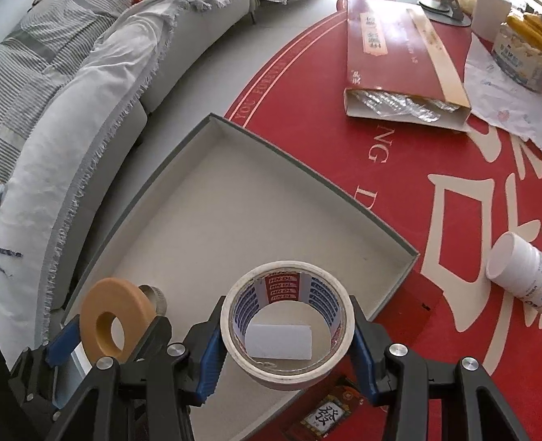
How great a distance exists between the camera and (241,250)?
0.632 ft

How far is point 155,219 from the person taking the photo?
23.0cm

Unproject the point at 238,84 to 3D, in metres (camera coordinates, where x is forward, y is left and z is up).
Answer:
(0.948, 0.144, 0.574)

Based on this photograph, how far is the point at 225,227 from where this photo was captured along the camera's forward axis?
203 mm

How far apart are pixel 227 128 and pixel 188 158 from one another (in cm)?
5.1

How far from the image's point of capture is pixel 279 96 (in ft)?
0.808

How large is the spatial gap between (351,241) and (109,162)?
0.810 m

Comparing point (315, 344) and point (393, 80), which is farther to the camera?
point (393, 80)

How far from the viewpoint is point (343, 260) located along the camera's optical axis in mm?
169

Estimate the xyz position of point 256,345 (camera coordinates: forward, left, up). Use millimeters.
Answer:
(154, 11, -83)

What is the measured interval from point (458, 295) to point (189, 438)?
0.600ft

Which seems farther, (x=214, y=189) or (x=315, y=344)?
(x=214, y=189)

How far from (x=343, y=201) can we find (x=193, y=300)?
0.137 m

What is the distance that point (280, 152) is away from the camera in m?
0.176

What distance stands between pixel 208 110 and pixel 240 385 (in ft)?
3.236

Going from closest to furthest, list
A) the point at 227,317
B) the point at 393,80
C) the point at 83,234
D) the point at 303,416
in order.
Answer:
1. the point at 227,317
2. the point at 303,416
3. the point at 393,80
4. the point at 83,234

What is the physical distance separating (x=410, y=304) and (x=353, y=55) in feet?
0.803

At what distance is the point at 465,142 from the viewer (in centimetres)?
17.4

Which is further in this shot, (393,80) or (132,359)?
(393,80)

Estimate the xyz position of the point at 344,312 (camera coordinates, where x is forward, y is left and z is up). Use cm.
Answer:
(9.0, -2.8, -3.5)

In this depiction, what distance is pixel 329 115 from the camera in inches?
8.66

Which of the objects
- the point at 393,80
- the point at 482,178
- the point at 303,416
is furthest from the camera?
the point at 393,80

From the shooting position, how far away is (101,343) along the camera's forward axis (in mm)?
140
